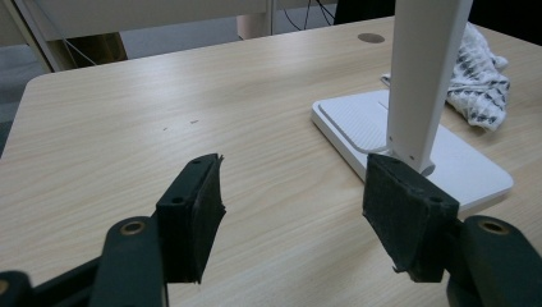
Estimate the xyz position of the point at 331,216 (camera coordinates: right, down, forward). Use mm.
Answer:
(50, 52, 227)

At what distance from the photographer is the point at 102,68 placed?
1.359 ft

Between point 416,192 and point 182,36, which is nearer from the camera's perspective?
point 416,192

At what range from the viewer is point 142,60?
17.12 inches

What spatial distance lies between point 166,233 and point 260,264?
14.0 cm

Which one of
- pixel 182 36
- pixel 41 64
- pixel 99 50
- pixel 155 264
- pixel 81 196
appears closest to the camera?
pixel 155 264

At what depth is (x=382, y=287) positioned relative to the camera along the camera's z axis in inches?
7.37

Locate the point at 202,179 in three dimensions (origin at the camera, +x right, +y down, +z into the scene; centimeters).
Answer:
(-2.1, 0.8, 8.4)

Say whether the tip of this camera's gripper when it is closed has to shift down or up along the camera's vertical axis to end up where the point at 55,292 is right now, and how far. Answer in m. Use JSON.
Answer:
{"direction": "down", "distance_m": 0.023}

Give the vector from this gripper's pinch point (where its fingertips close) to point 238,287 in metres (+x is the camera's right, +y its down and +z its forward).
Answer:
(-0.031, 0.082, 0.072)

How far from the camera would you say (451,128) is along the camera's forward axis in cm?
31.6

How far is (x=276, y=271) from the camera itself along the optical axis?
0.635ft

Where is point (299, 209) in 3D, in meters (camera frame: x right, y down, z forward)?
(0.024, 0.046, 0.232)

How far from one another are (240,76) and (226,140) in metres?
0.141

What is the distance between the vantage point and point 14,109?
1.457 metres

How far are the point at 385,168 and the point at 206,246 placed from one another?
62 millimetres

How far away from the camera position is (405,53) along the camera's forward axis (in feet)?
0.541

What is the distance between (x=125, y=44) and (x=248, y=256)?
2379mm

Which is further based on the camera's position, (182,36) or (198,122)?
(182,36)

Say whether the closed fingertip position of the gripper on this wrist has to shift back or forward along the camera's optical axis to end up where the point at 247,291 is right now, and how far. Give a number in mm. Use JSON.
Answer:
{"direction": "forward", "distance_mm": 70}

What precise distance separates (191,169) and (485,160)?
0.927 ft

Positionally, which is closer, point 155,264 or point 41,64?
point 155,264

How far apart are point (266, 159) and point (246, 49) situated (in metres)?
0.269

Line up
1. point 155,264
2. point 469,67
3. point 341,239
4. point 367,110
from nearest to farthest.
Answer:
point 155,264, point 341,239, point 367,110, point 469,67

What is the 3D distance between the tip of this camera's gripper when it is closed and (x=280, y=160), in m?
0.161

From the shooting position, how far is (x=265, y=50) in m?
0.468

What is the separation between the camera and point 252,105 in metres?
0.344
